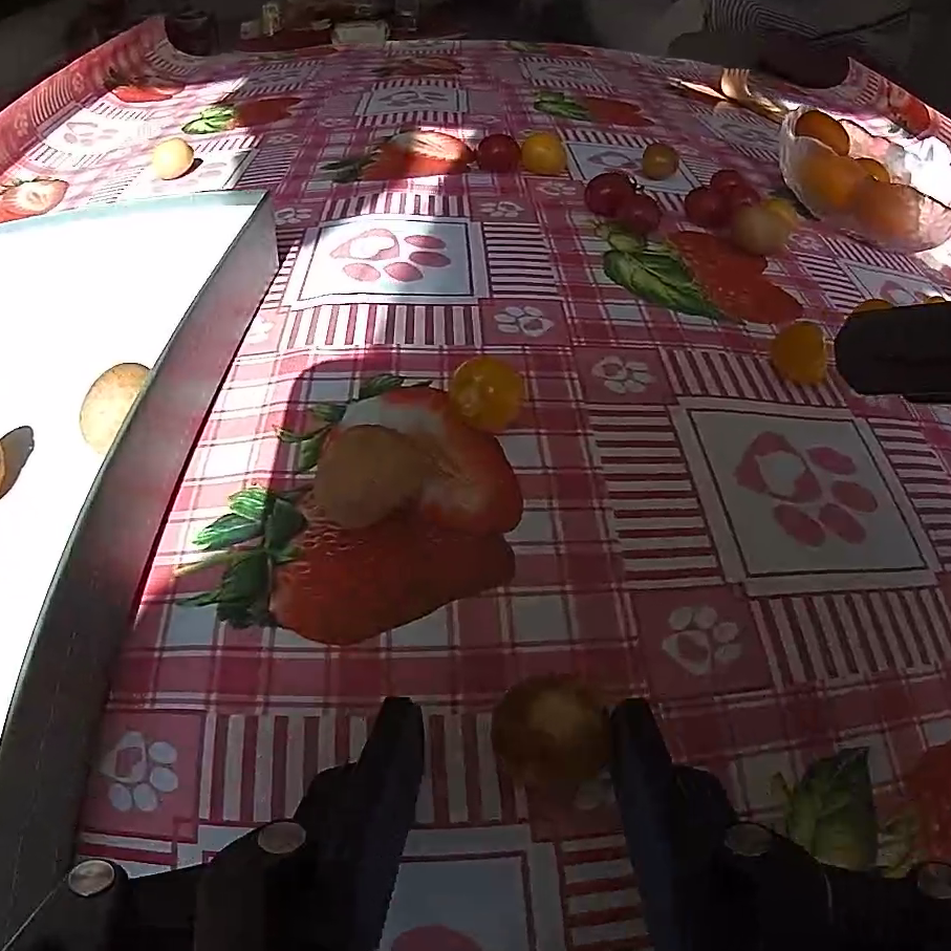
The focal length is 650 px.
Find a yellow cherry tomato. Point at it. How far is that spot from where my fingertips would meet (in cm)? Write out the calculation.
Where the fingertips would meet: at (513, 718), depth ≈ 13.1 cm
Yellow cherry tomato: at (488, 393), depth ≈ 16.5 cm
Forward = object depth - fingertip depth = 16.5 - 13.1 = 3.4 cm
Right of the fingertips ≈ -0.7 cm
Down from the fingertips ≈ -7.5 cm
Straight-line distance = sqrt(forward^2 + right^2 + down^2) = sqrt(3.4^2 + (-0.7)^2 + (-7.5)^2) = 8.3 cm
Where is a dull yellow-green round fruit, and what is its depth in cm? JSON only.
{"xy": [109, 398], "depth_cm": 14.5}
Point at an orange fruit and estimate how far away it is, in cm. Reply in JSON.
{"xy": [814, 124], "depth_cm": 29.2}
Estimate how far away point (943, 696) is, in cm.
13.9
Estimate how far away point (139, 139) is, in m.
0.331
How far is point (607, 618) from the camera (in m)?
0.146
